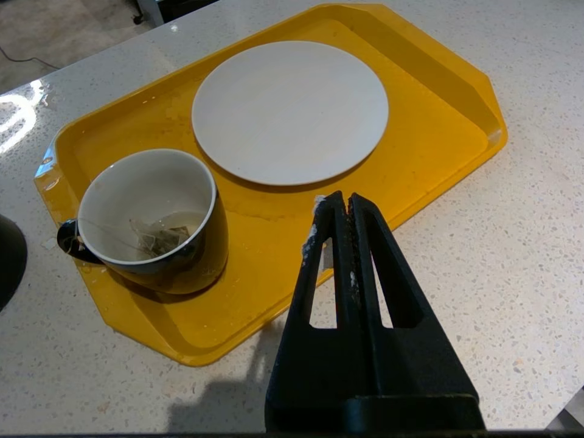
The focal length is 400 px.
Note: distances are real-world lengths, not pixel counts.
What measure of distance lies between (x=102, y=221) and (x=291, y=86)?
24.8 cm

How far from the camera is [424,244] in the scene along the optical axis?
0.35 m

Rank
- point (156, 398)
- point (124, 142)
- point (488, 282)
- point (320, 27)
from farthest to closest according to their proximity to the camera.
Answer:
point (320, 27), point (124, 142), point (488, 282), point (156, 398)

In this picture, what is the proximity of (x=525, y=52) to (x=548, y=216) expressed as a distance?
233mm

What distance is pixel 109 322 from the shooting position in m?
0.30

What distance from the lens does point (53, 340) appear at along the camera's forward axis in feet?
1.05

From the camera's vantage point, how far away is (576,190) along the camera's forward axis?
36.6 centimetres

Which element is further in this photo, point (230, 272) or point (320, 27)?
point (320, 27)

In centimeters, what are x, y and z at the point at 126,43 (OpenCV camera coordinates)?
(-20.5, -21.9, 50.8)

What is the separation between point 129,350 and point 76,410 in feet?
0.17

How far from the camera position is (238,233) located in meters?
0.36

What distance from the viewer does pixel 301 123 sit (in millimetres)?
412

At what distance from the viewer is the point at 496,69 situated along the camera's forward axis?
45.5cm

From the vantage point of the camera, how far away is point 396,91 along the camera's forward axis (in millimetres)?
443

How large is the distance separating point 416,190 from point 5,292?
367mm

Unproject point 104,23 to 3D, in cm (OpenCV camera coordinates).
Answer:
(-86.6, -90.8, 189.2)

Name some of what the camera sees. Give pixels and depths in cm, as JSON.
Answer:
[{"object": "tray", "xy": [449, 91], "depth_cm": 42.5}]

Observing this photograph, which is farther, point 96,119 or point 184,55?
point 184,55
